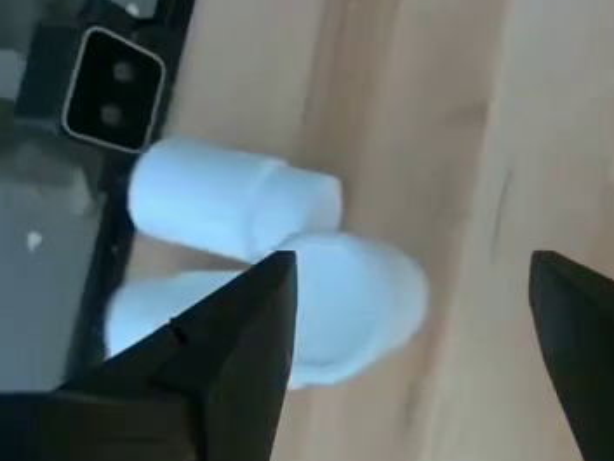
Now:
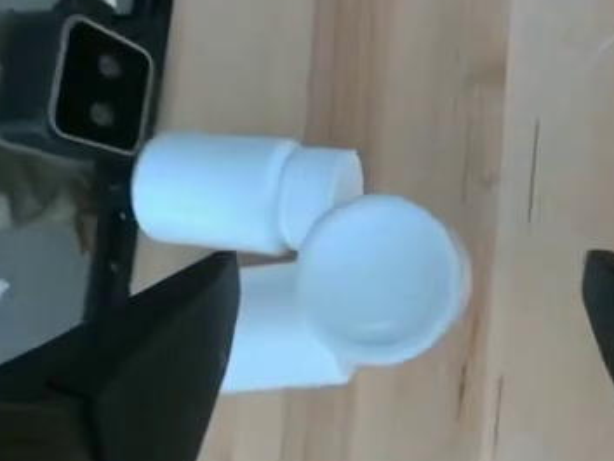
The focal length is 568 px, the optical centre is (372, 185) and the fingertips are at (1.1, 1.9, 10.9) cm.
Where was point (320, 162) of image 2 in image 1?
[301, 186]
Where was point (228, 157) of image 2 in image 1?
[217, 171]
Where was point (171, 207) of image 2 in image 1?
[164, 207]
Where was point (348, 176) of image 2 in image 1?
[325, 201]
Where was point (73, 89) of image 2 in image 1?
[87, 92]
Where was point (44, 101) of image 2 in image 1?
[59, 102]
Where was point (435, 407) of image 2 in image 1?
[381, 421]
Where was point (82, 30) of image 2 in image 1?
[100, 39]
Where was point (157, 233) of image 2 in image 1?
[147, 229]
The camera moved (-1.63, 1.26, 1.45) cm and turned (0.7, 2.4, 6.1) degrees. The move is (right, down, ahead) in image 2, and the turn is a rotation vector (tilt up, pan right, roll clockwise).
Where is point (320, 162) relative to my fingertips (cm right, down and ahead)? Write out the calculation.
Same point in image 1: (301, 186)
Lens distortion: small
With the camera's turn undone = (301, 186) rotated by (-0.7, -2.4, -6.1) degrees = (278, 202)
Disparity in x = 278 - 320 = -42 px
Pixels from centre = 278 - 372 = -94 px
Depth = (focal length × move right - pixels from centre × move ahead) / disparity = (568 × (-1.63) - (-94) × 1.45) / (-42) = (-925.84 - (-136.3)) / (-42) = -789.54 / (-42) = 18.8 cm
Right of the camera = (x - centre x) × depth / focal length = (320 - 372) × 18.8 / 568 = -1.7 cm
Down from the camera = (y - centre y) × depth / focal length = (162 - 185) × 18.8 / 568 = -0.8 cm
Offset = (right, down, depth) - fingertips = (-1.7, -0.8, 18.8) - (1.1, 1.9, 10.9) = (-2.8, -2.7, 7.9) cm
Between the fingers? no
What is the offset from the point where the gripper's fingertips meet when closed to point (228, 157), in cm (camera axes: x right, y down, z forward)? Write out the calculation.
Same point in image 1: (217, 171)
Lens distortion: small
With the camera's turn undone = (217, 171) rotated by (-0.7, -2.4, -6.1) degrees = (191, 196)
Disparity in y = 196 - 157 = 39 px
Pixels from centre = 196 - 185 = 11 px
Depth = (focal length × move down - pixels from centre × move ahead) / disparity = (568 × 1.26 - 11 × 1.45) / 39 = (715.68 - 15.95) / 39 = 699.73 / 39 = 17.9 cm
Right of the camera = (x - centre x) × depth / focal length = (228 - 372) × 17.9 / 568 = -4.5 cm
Down from the camera = (y - centre y) × depth / focal length = (157 - 185) × 17.9 / 568 = -0.9 cm
Offset = (right, down, depth) - fingertips = (-4.5, -0.9, 17.9) - (1.1, 1.9, 10.9) = (-5.6, -2.8, 7.0) cm
Between the fingers? no
